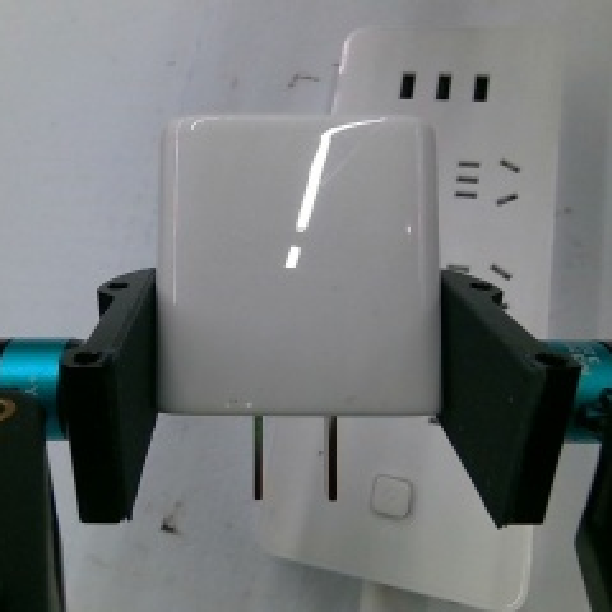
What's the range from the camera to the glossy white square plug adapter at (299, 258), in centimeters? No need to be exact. 9 cm
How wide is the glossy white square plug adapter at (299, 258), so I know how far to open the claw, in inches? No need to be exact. 2 in
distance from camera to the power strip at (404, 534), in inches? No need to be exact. 7 in
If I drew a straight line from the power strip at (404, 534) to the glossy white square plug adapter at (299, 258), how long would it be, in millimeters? 124 mm
